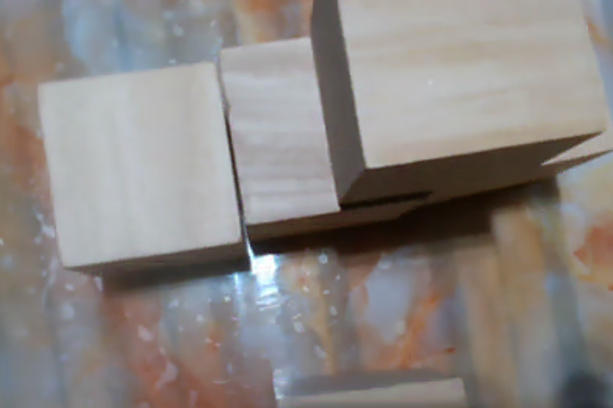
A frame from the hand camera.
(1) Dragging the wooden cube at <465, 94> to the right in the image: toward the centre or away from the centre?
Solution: away from the centre
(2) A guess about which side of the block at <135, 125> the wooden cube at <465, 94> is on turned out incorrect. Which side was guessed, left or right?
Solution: left
